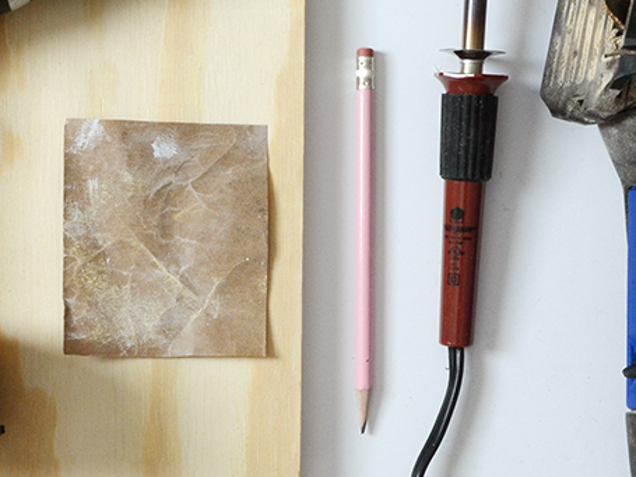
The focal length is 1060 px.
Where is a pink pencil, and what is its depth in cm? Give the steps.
Position in the image: (364, 238)
Edge pixels: (361, 431), (364, 48)
Size in the image = sqrt((364 - 361)^2 + (431 - 48)^2) = 383 px
Physical size: about 18.9 cm
Depth = focal length * physical size / size in the image = 1060 * 18.9 / 383 = 52.3 cm
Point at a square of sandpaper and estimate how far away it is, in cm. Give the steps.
Position in the image: (164, 239)
Edge pixels: (158, 125), (172, 354)
Size in the image = sqrt((172 - 158)^2 + (354 - 125)^2) = 229 px
Physical size: about 11.2 cm
Depth = focal length * physical size / size in the image = 1060 * 11.2 / 229 = 51.8 cm
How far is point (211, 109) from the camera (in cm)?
52.0
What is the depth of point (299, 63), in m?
0.521
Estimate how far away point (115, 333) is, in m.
0.515
